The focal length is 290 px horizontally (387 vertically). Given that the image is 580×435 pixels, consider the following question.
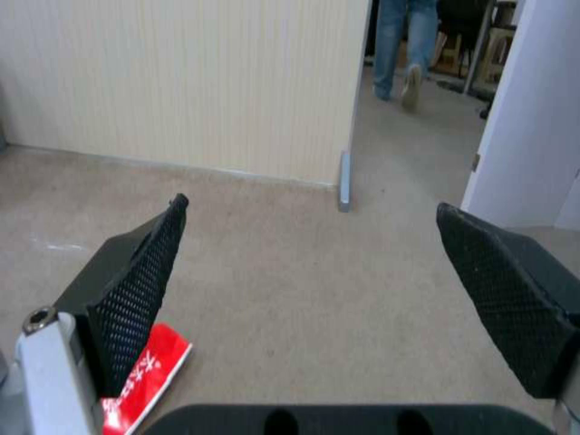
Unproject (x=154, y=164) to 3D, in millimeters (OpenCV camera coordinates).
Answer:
(-510, -148, 1093)

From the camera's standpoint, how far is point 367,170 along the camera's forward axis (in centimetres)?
126.9

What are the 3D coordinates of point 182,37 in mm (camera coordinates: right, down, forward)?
(-348, -429, 937)

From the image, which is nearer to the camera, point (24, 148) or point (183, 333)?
point (183, 333)

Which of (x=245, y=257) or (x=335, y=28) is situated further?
(x=335, y=28)

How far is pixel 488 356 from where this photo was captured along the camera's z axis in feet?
2.040

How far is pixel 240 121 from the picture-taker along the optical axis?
3.391 feet

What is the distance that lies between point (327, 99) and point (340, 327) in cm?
59.5

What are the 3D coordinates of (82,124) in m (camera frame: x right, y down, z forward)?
(-0.744, -0.249, 1.043)

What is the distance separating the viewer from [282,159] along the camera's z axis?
1.079 m

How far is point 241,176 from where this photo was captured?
1.101 meters

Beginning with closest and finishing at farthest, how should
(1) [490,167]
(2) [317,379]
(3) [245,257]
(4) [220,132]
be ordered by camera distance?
1. (2) [317,379]
2. (3) [245,257]
3. (1) [490,167]
4. (4) [220,132]

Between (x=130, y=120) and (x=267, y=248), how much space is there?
2.074ft

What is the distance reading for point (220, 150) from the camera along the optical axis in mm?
1072

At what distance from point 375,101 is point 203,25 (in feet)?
5.052

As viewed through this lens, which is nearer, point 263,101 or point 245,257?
point 245,257

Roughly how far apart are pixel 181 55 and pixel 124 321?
1021 mm

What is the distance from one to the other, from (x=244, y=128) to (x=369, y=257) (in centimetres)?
53.7

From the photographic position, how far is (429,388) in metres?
0.554

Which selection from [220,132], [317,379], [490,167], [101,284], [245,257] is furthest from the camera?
[220,132]

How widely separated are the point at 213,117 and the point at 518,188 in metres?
1.026

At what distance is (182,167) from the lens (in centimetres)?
109.6

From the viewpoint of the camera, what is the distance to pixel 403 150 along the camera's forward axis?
1.499 meters
